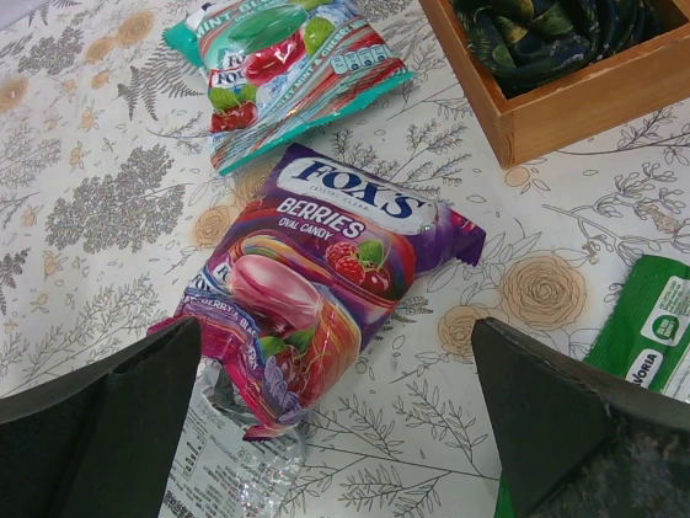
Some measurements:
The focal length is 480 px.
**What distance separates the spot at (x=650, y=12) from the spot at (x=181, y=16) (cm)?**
35.2 cm

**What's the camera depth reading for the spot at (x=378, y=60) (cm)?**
29.1 cm

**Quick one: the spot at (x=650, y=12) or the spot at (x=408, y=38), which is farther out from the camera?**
the spot at (x=408, y=38)

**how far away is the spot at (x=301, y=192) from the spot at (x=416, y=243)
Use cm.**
6.9 cm

